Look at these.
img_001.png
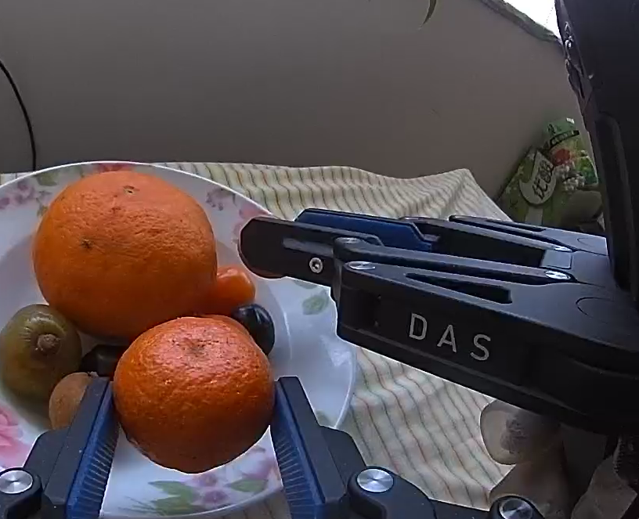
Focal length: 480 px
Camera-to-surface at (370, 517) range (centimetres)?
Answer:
about 7.4 cm
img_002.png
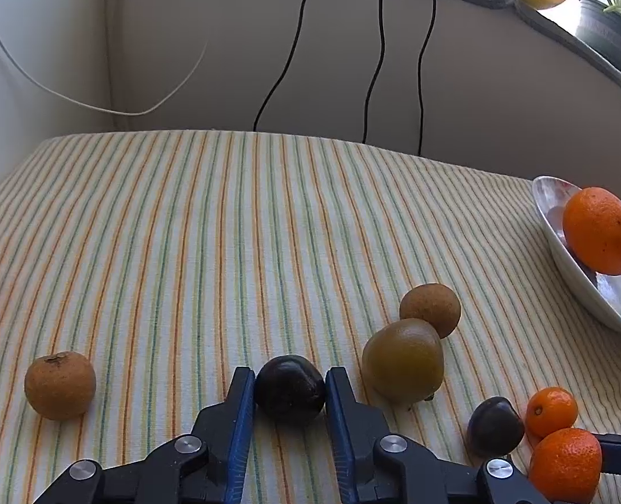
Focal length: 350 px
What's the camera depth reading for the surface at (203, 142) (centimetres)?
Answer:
about 23.2 cm
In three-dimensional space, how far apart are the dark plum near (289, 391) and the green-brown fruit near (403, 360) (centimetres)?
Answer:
about 4.1 cm
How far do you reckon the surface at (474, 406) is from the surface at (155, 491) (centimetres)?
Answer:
about 12.8 cm
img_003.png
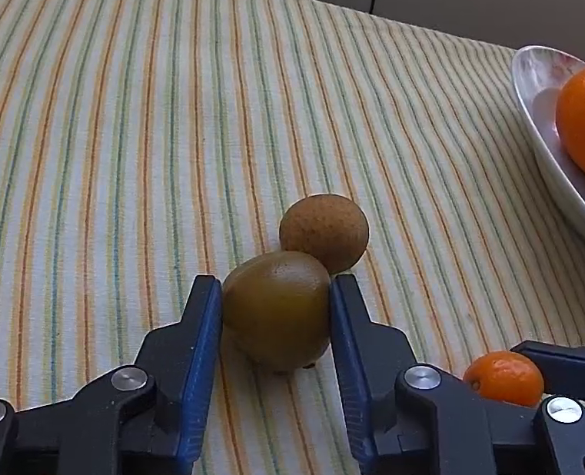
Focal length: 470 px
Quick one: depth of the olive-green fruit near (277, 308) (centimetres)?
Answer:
about 11.4 cm
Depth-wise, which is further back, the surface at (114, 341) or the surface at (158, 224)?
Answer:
the surface at (158, 224)
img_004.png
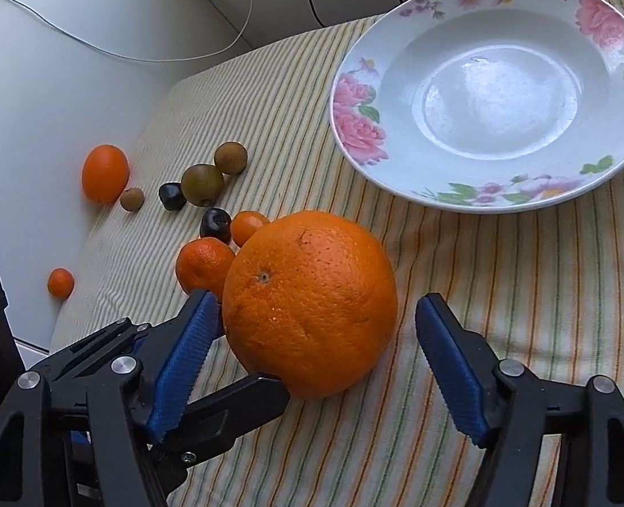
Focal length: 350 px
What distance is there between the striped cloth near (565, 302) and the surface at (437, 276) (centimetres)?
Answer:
about 5.7 cm
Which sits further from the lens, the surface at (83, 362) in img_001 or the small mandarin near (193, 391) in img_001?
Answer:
the surface at (83, 362) in img_001
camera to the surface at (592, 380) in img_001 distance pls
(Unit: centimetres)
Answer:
about 8.1 cm
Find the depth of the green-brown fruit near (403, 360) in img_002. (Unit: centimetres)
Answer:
about 11.5 cm
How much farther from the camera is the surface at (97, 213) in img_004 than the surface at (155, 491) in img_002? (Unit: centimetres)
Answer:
35.4 cm
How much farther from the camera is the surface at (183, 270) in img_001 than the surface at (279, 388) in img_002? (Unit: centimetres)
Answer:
5.5 cm
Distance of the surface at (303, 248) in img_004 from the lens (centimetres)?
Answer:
about 11.6 cm
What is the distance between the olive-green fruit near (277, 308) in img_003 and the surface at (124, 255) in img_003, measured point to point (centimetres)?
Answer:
about 5.1 cm
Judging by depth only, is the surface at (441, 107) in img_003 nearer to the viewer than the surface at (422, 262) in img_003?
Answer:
no
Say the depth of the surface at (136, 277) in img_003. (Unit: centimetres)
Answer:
about 13.1 cm
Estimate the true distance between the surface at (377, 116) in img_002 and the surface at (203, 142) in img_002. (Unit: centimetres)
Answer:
about 25.2 cm
